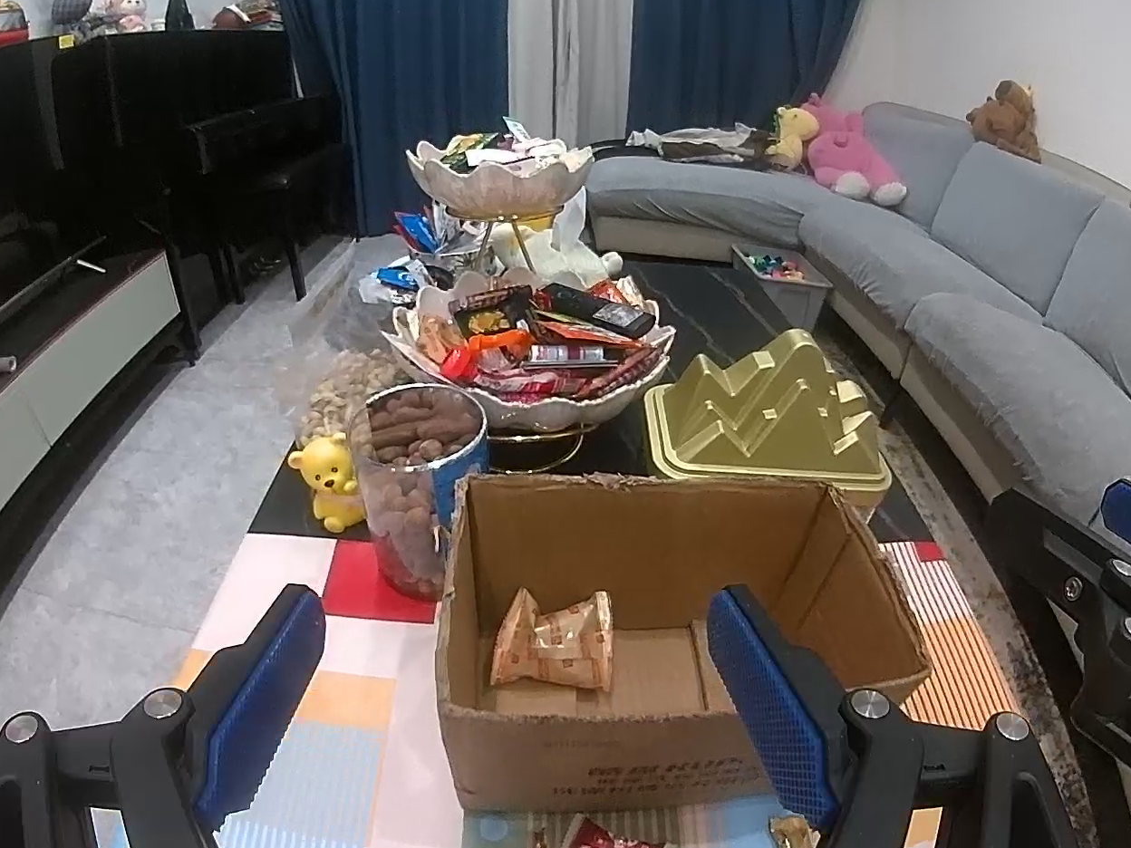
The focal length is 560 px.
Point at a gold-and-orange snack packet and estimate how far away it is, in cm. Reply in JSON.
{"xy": [554, 640], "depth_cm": 33.2}
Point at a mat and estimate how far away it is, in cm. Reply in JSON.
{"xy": [305, 741], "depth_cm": 32.0}
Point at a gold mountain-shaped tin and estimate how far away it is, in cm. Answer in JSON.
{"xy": [767, 415], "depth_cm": 37.5}
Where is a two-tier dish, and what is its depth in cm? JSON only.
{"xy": [531, 361], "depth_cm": 48.3}
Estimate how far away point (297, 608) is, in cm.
9.3
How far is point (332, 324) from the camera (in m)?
0.527
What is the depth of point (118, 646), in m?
0.769
